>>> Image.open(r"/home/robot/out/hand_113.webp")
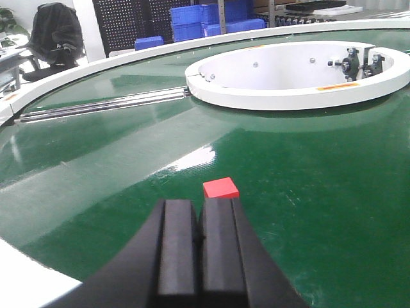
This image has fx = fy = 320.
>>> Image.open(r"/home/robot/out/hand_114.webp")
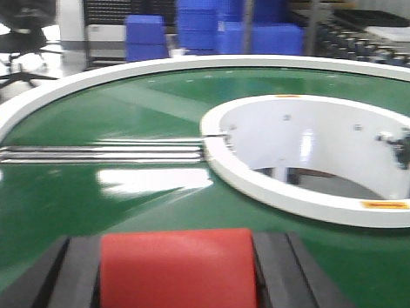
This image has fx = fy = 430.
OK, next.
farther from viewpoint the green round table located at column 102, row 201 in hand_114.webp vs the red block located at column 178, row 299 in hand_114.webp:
The green round table.
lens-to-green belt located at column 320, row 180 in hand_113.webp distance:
42 cm.
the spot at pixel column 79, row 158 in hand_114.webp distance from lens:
97 cm.
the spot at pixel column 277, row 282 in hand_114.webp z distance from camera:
10 cm.
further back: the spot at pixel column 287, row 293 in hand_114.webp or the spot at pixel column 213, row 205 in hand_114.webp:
The spot at pixel column 213, row 205 in hand_114.webp.
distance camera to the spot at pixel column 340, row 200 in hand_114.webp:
75 cm.
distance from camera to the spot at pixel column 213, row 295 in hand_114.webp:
10 cm.
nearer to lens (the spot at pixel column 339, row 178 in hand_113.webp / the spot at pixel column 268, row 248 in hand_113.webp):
The spot at pixel column 268, row 248 in hand_113.webp.
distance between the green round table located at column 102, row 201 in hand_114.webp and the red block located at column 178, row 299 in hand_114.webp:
73 cm.
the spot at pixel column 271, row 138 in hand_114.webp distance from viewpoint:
134 cm.
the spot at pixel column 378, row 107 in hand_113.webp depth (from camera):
62 cm.
